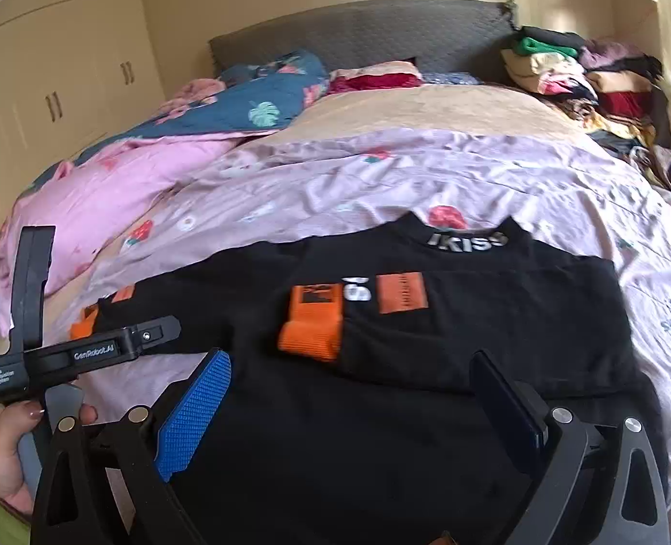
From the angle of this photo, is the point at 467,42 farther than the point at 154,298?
Yes

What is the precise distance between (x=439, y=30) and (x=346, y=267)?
189.6 cm

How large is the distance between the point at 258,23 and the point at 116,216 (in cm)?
194.1

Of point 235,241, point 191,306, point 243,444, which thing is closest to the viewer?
point 243,444

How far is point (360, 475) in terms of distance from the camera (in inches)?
6.34

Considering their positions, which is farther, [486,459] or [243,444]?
[243,444]

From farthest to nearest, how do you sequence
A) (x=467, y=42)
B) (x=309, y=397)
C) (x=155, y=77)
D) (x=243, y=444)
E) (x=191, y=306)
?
(x=155, y=77), (x=467, y=42), (x=191, y=306), (x=309, y=397), (x=243, y=444)

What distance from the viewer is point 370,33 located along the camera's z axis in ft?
4.650

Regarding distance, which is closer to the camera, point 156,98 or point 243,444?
point 243,444

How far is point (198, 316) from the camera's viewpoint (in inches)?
11.68

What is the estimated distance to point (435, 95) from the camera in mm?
1086

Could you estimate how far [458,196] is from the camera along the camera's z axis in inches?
16.09

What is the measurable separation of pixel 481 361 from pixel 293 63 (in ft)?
5.598

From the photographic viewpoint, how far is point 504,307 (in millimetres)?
241

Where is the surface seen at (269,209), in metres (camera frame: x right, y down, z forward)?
(-0.106, -0.101, 0.459)

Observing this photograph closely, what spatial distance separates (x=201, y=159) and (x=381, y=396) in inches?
32.95

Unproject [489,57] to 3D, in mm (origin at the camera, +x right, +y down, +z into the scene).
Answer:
(943, -1348, 1291)

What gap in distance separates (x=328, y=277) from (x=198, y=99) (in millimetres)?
1011

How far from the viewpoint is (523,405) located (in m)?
0.067

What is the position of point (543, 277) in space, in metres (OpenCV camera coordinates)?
(0.216, 0.005, 0.253)

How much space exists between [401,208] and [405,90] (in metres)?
1.170

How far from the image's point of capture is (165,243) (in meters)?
0.446

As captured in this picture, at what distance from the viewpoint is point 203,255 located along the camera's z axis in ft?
1.297
